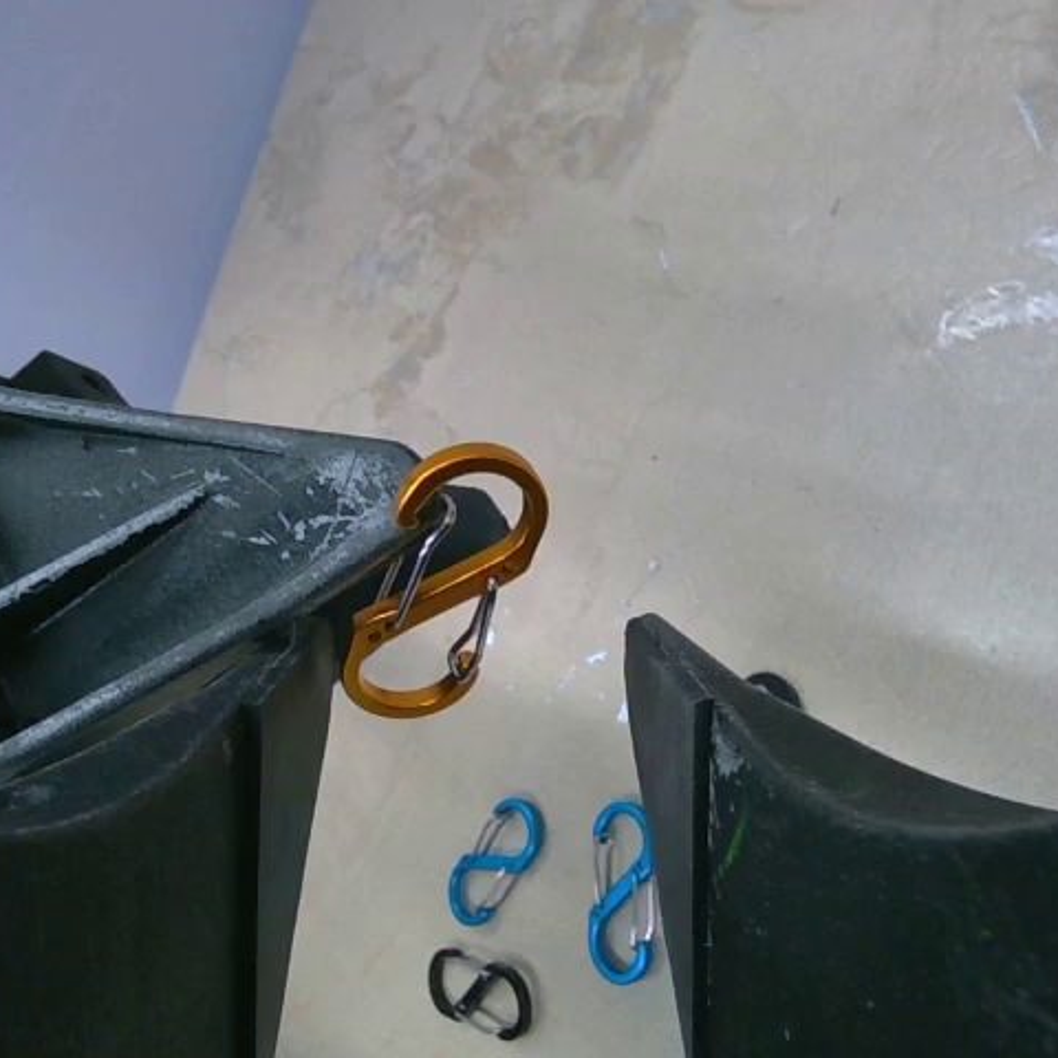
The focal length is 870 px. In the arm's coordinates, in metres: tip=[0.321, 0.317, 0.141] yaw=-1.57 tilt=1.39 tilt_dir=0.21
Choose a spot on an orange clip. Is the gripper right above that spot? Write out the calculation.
Orange clip: pixel (486, 571)
Spot straight below the gripper: (477, 632)
Gap right in the image: about 0.018 m
Gap up in the image: about 0.002 m
Image right, in the arm's axes = (cos(yaw), sin(yaw)) = (cos(-1.57), sin(-1.57)) = (0.001, -1.000)
Image up, in the arm's axes = (-sin(yaw), cos(yaw)) = (1.000, 0.001)
Move = gap right * image right + gap up * image up = 0.018 * (0.001, -1.000) + 0.002 * (1.000, 0.001) = (0.002, -0.018) m
New position = tip + move = (0.321, 0.317) + (0.002, -0.018) = (0.323, 0.299) m
Length of the move = sqrt(0.002^2 + (-0.018)^2) = 0.018 m
Lined up (within 0.02 m)? 0.018 < 0.02, so yes
